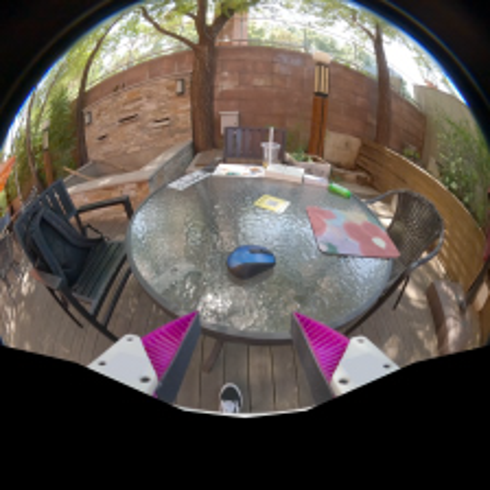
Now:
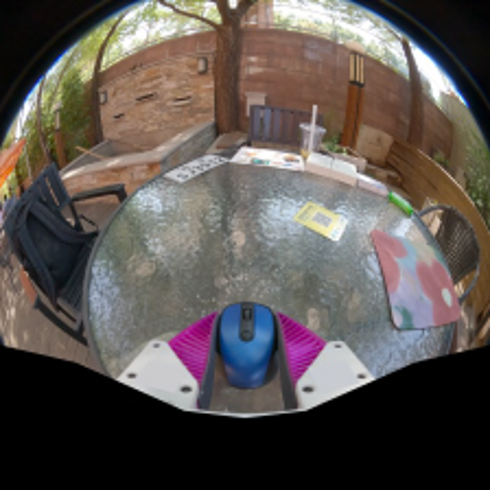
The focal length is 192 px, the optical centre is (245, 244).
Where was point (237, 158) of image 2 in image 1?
[217, 172]
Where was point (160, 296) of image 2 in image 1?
[181, 242]
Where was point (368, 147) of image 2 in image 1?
[337, 153]
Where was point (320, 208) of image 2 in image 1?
[271, 197]
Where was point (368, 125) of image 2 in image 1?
[335, 132]
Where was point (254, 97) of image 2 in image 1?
[228, 115]
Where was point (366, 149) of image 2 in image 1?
[335, 155]
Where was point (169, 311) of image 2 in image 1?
[187, 248]
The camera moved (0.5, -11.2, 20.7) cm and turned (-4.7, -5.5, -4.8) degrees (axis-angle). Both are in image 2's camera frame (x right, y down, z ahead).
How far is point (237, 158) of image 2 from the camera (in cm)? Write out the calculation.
Same point in image 1: (217, 172)
Lens distortion: too large to triangulate
Depth by eye ≈ 53.0 cm
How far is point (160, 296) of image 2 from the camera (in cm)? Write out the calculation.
Same point in image 1: (181, 242)
Lens distortion: too large to triangulate
Depth by eye ≈ 21.5 cm
